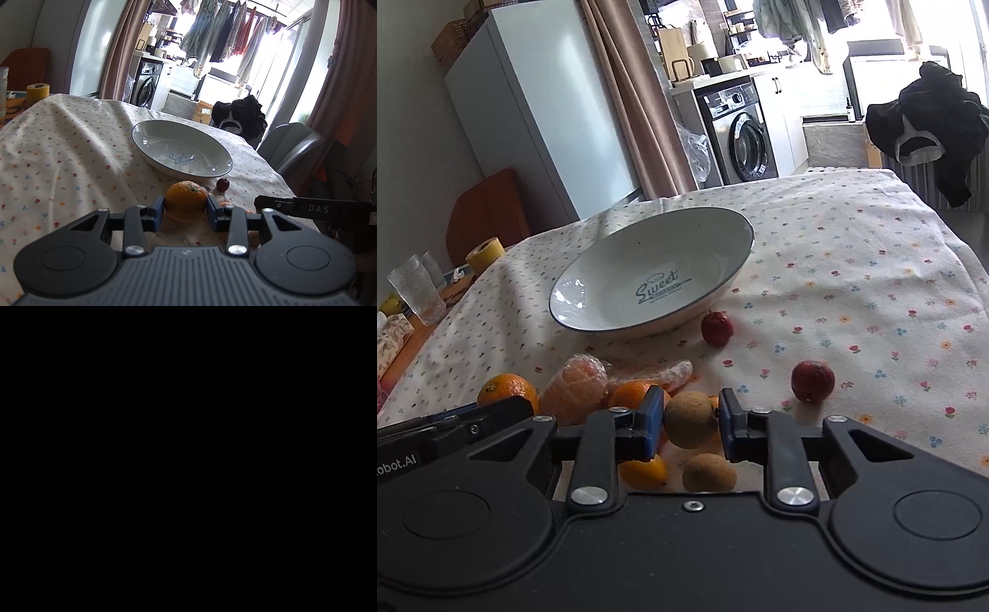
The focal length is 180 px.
Find out if point 209,58 is farther than 94 cm from the camera
Reply YES or NO. YES
At what distance from the camera does point 265,156 appear in cm? Tell me briefly. 115.2 cm from the camera.
How do point 327,116 and point 96,240 compare, which is closer to the camera? Tell me briefly. Point 96,240, it seems.
